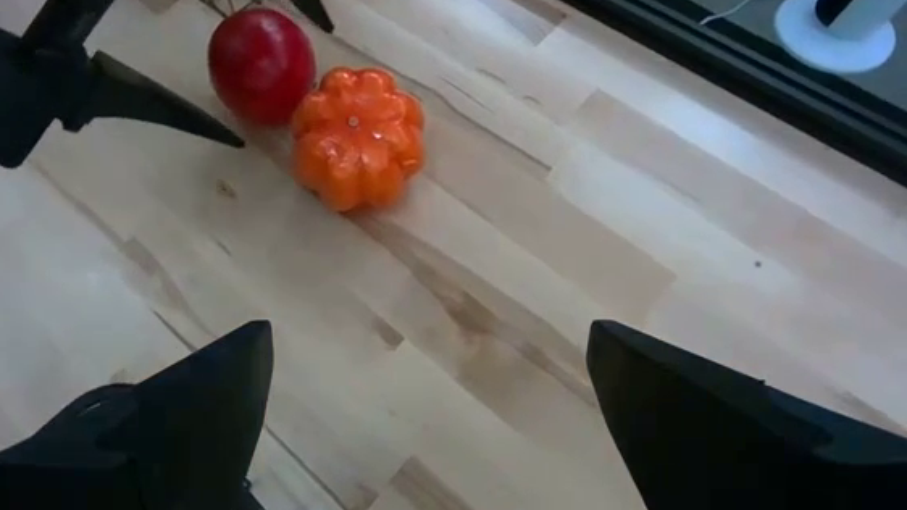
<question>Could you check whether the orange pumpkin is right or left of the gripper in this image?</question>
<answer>left</answer>
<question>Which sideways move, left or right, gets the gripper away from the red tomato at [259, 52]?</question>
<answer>right</answer>
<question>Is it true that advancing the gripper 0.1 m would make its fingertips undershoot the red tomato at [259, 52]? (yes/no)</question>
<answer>yes</answer>
